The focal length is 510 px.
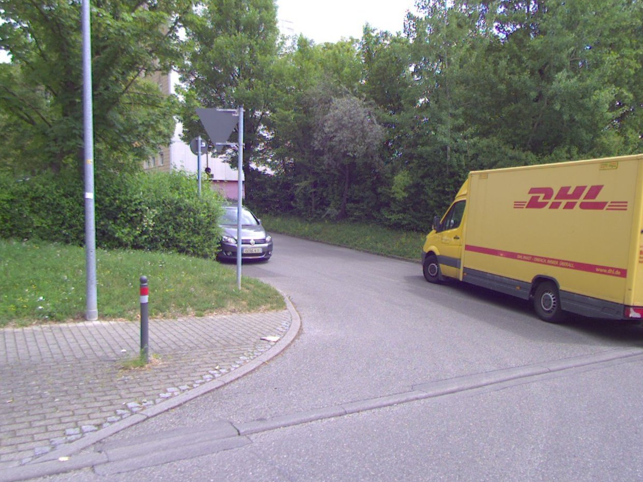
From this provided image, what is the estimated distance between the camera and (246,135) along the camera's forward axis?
26.9m

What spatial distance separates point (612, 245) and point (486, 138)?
364 inches

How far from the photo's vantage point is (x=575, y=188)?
8523 mm

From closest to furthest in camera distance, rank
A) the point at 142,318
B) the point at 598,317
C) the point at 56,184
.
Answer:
the point at 142,318
the point at 598,317
the point at 56,184

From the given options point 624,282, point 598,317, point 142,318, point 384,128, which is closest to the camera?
point 142,318

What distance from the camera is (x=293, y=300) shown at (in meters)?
9.14

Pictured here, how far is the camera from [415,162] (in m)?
19.5

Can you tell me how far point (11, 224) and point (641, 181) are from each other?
423 inches

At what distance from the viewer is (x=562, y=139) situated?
641 inches

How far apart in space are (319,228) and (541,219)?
44.1 feet

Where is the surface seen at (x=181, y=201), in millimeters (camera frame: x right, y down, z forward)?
(-3193, -880, 11449)

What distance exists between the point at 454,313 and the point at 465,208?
11.2 feet

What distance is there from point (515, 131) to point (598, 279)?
10.7m

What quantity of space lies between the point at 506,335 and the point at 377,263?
7801mm

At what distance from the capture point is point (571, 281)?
848cm

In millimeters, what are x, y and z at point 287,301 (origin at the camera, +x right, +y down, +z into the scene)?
(-596, 1008, 8858)

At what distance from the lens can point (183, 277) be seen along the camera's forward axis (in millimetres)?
8764

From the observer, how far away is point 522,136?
17.7m

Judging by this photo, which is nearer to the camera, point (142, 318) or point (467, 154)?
point (142, 318)

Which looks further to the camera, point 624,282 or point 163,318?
point 624,282

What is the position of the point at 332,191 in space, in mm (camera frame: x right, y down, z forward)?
(502, -2189, 23403)

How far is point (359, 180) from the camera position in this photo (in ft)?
76.4

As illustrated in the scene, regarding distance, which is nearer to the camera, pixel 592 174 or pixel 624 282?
pixel 624 282
